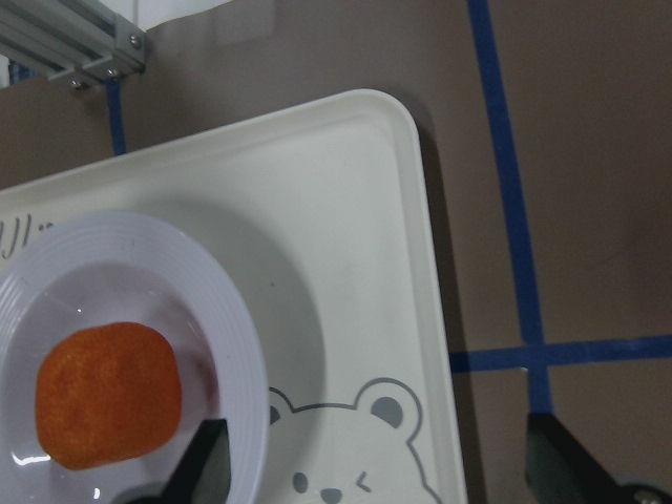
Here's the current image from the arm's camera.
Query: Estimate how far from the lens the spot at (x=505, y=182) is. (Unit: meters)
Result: 0.238 m.
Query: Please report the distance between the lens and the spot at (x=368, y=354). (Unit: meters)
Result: 0.252 m.
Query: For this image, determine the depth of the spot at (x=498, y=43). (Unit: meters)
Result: 0.245 m.
